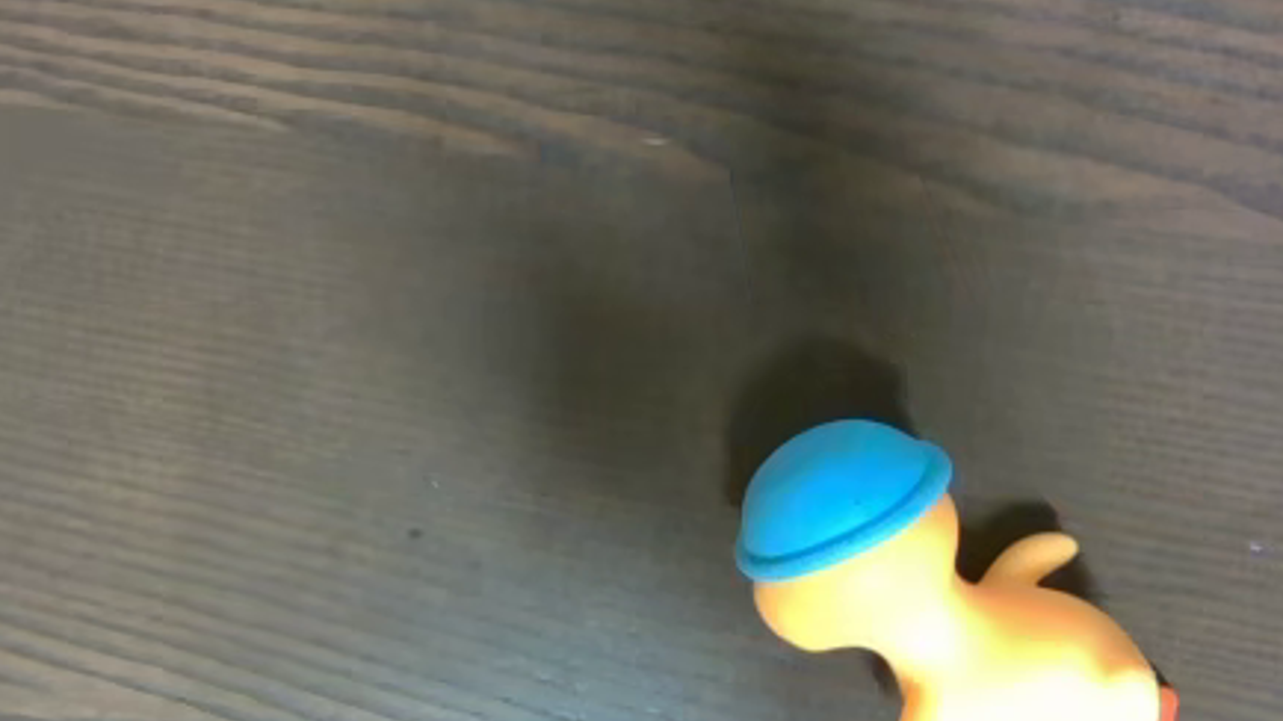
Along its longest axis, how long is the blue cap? 47 mm
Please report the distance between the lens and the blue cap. 213 mm
